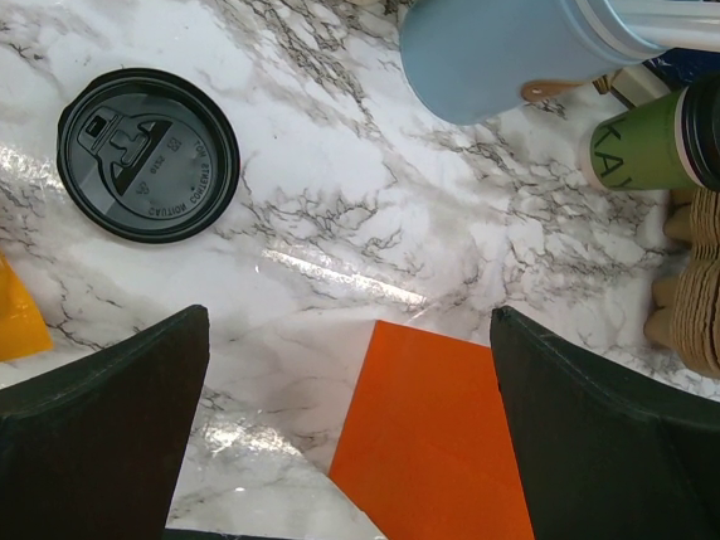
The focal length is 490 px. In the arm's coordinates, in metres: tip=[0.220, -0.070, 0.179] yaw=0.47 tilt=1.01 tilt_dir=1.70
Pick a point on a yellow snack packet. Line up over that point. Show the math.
Yellow snack packet: at (5, 326)
Where the gripper would land: (227, 300)
Gap right in the picture ≈ -0.106 m
Gap up in the picture ≈ -0.009 m
Picture right, in the arm's axes = (cos(yaw), sin(yaw)) = (cos(0.47), sin(0.47)) = (0.892, 0.453)
Picture up, in the arm's axes = (-sin(yaw), cos(yaw)) = (-0.453, 0.892)
Move = gap right × picture right + gap up × picture up = -0.106 × (0.892, 0.453) + (-0.009) × (-0.453, 0.892) = (-0.090, -0.056) m
Goal = tip + move = (0.220, -0.070) + (-0.090, -0.056) = (0.130, -0.126) m
Distance to move = √((-0.090)² + (-0.056)²) = 0.106 m
Lined up to begin with (within 0.02 m)? 0.106 ≥ 0.02, so no
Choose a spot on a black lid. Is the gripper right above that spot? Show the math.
Black lid: at (147, 150)
Where the gripper would land: (227, 300)
Gap right in the picture ≈ -0.046 m
Gap up in the picture ≈ 0.083 m
Picture right, in the arm's axes = (cos(yaw), sin(yaw)) = (cos(0.47), sin(0.47)) = (0.892, 0.453)
Picture up, in the arm's axes = (-sin(yaw), cos(yaw)) = (-0.453, 0.892)
Move = gap right × picture right + gap up × picture up = -0.046 × (0.892, 0.453) + 0.083 × (-0.453, 0.892) = (-0.079, 0.053) m
Goal = tip + move = (0.220, -0.070) + (-0.079, 0.053) = (0.141, -0.017) m
Distance to move = √((-0.079)² + 0.053²) = 0.095 m
Lined up (within 0.02 m)? 0.095 ≥ 0.02, so no
